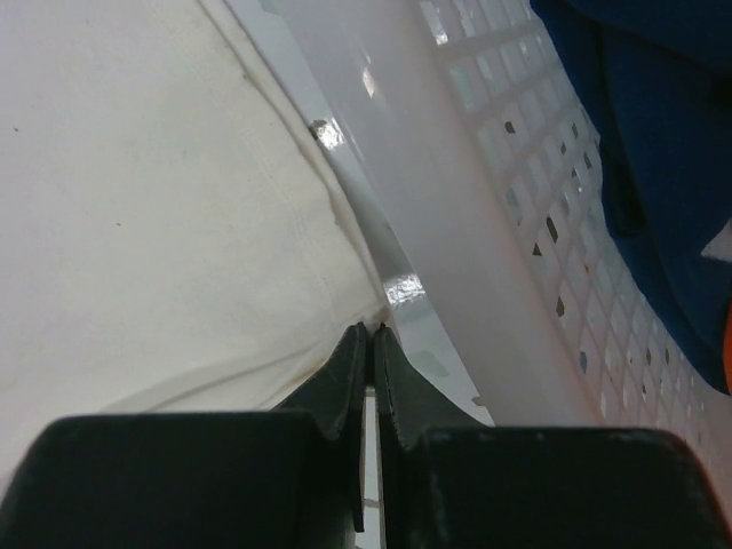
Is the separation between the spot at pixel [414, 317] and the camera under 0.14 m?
no

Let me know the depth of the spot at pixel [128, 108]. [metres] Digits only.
0.196

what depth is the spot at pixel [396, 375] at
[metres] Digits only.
0.098

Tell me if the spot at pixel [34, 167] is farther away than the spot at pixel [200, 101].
yes

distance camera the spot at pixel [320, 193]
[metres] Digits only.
0.179

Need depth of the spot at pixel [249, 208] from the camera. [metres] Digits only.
0.191

